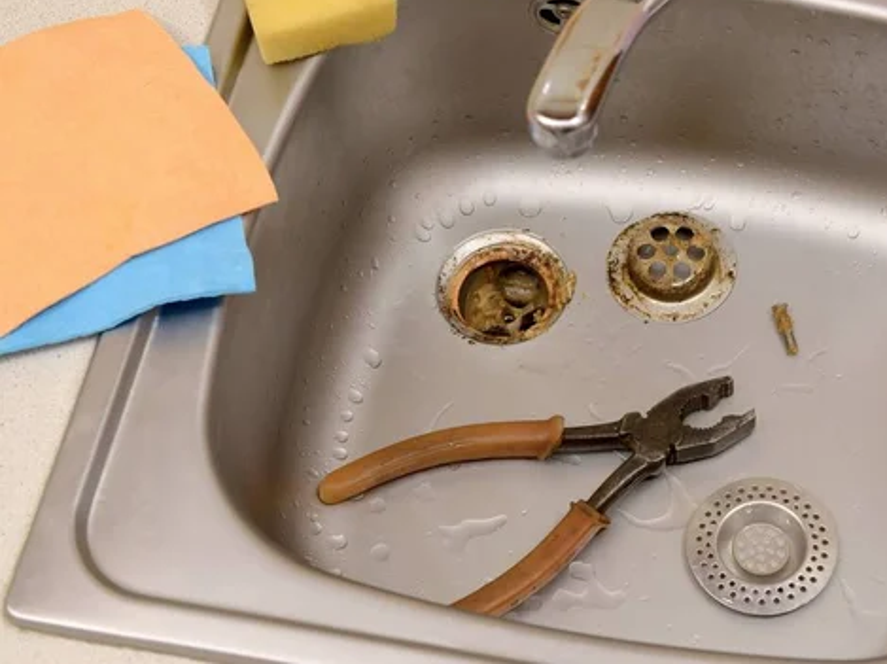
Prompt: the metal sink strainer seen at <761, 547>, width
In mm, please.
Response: The width across the metal sink strainer seen at <761, 547> works out to 68 mm.

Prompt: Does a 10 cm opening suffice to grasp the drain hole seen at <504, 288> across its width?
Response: yep

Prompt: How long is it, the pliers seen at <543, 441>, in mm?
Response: Lengthwise, the pliers seen at <543, 441> comes in at around 197 mm.

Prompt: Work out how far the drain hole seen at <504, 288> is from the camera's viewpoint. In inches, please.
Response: The range from the camera to the drain hole seen at <504, 288> is 34.7 in.

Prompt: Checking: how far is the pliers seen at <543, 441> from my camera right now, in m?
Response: In this image, the depth of the pliers seen at <543, 441> is roughly 0.793 m.

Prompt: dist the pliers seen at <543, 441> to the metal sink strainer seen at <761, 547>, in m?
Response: The direct distance between the pliers seen at <543, 441> and the metal sink strainer seen at <761, 547> works out to 0.108 m.

